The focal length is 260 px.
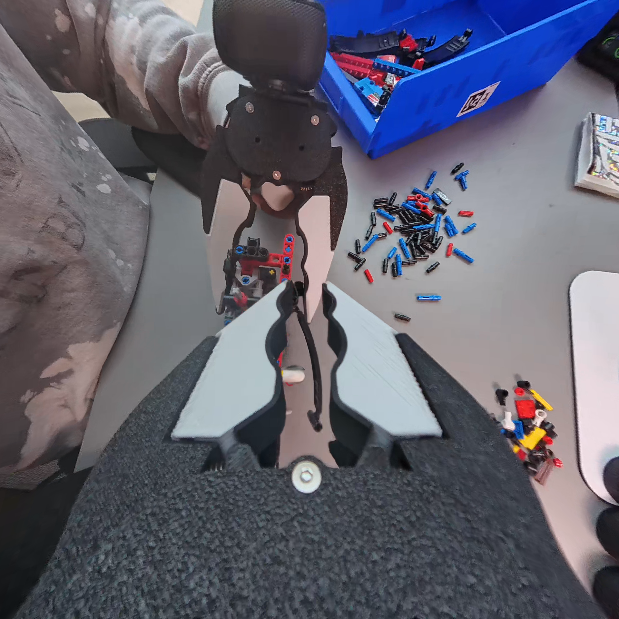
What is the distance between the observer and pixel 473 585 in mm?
39

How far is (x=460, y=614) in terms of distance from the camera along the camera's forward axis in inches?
1.45

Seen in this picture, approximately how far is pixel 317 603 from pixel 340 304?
0.09 m

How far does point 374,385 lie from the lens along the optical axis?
76mm

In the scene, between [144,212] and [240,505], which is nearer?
[240,505]

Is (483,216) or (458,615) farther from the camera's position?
(483,216)

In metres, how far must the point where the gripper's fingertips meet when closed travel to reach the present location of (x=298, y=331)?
0.13

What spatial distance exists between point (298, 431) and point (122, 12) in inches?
17.66

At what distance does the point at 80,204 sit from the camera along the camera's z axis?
232mm

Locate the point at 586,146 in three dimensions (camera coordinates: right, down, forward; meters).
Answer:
(0.330, -0.195, 0.310)

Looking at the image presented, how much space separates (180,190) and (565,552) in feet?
1.77

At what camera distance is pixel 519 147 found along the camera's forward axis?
324 millimetres

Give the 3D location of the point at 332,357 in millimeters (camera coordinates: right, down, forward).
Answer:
(24, 51, 275)

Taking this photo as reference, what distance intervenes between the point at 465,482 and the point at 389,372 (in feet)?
0.10

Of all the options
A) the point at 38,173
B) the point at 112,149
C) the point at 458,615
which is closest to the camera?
the point at 458,615

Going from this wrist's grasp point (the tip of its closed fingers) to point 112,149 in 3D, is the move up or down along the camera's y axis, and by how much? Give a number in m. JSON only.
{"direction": "up", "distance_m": 0.237}

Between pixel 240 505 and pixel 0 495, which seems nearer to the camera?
pixel 240 505

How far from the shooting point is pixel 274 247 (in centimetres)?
30.4

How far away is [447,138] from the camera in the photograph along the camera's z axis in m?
0.33

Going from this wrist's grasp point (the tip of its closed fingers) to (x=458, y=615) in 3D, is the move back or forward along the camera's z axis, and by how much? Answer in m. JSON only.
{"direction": "back", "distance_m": 0.116}

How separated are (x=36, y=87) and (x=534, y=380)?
21.07 inches

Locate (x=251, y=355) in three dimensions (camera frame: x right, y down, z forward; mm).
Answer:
(-19, 15, 86)

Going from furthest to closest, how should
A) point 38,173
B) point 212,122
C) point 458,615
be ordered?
point 212,122 → point 38,173 → point 458,615

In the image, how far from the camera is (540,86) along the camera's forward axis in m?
0.34

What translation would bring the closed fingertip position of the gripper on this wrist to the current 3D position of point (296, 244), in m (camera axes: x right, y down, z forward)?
(-0.016, -0.063, 0.157)

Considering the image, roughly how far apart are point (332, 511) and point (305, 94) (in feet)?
0.72

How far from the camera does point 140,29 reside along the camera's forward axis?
252mm
